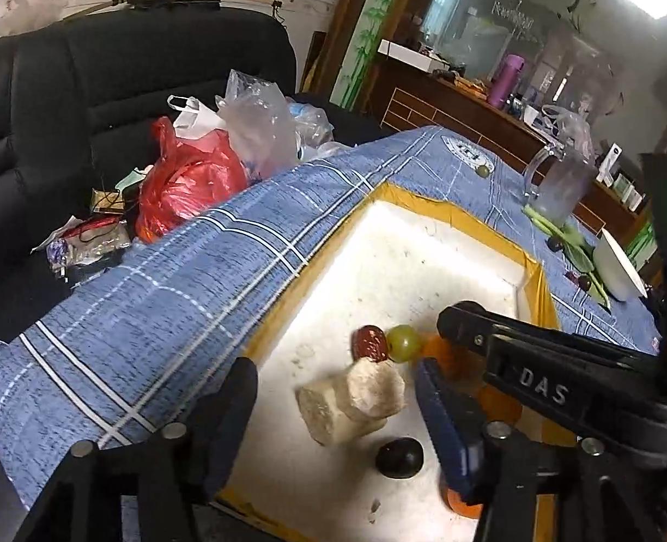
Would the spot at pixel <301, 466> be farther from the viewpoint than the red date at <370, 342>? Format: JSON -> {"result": false}
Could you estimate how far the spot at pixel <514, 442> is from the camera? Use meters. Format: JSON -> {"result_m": 0.065}
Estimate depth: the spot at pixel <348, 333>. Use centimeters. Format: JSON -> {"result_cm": 21.2}
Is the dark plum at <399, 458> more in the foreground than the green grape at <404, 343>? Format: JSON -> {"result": true}
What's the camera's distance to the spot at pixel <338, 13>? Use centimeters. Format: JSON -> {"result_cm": 112.5}
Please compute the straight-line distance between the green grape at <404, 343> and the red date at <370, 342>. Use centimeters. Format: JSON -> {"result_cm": 2.3}
